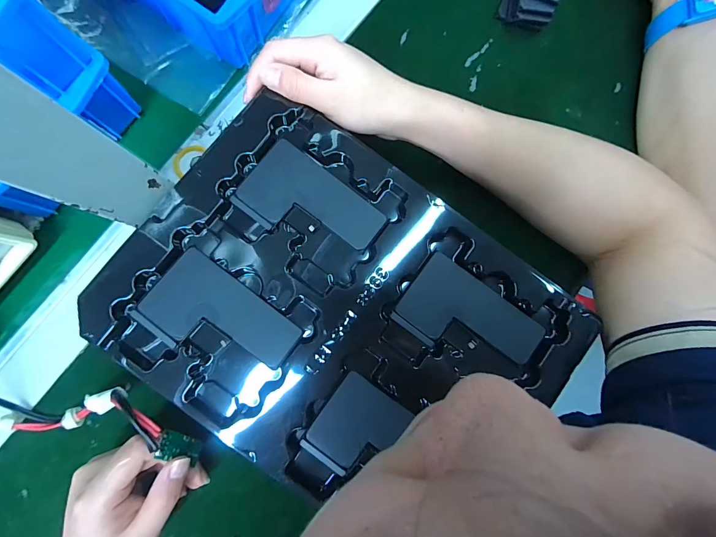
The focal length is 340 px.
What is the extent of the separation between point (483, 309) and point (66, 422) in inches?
12.65

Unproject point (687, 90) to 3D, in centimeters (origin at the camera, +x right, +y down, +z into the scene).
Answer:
(26.3, -14.2, 27.3)

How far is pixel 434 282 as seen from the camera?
242 millimetres

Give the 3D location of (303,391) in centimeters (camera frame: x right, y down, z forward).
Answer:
(-3.6, 8.0, 22.3)

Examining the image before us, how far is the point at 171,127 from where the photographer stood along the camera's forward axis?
0.978ft

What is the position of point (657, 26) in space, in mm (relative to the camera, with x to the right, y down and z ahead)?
(259, -209, 297)

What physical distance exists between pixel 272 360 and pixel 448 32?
1.073 ft

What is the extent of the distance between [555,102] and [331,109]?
217 millimetres

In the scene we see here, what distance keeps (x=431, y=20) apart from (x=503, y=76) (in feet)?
0.279

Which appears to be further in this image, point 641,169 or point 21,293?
point 21,293

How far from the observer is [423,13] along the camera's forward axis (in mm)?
319

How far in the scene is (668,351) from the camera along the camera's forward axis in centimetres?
20.3

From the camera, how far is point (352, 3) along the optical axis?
1.032ft

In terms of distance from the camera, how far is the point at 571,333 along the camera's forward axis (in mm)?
234

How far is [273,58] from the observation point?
0.234 meters

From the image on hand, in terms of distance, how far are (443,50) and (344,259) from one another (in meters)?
0.226

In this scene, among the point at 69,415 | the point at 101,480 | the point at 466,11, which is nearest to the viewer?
the point at 101,480

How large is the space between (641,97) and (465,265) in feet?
0.794

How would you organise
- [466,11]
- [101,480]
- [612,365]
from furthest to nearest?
[466,11], [612,365], [101,480]

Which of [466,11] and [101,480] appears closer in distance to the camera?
[101,480]

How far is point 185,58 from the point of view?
303 millimetres

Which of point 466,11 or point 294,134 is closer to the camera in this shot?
point 294,134

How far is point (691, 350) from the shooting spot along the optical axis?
195mm
